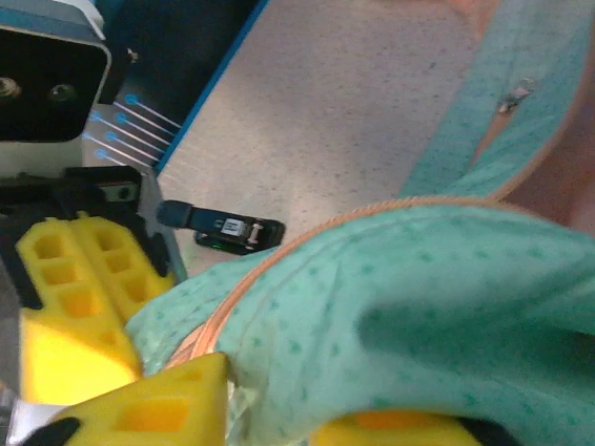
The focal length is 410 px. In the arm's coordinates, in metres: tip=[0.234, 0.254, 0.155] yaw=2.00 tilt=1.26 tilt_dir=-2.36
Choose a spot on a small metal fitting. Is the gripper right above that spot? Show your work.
Small metal fitting: pixel (516, 93)
Going straight down, the gripper lands at: (523, 442)
Error right in the picture ≈ 0.062 m
Error up in the picture ≈ 0.165 m
Picture right, in the arm's axes = (cos(yaw), sin(yaw)) = (cos(2.00), sin(2.00)) = (-0.416, 0.909)
Picture up, in the arm's axes = (-sin(yaw), cos(yaw)) = (-0.909, -0.416)
Move = error right · picture right + error up · picture up = 0.062 · (-0.416, 0.909) + 0.165 · (-0.909, -0.416) = (-0.176, -0.012) m
New position = tip + move = (0.234, 0.254) + (-0.176, -0.012) = (0.058, 0.242) m
Length of the move = √((-0.176)² + (-0.012)²) = 0.176 m
Lined up (within 0.02 m)? 0.176 ≥ 0.02, so no
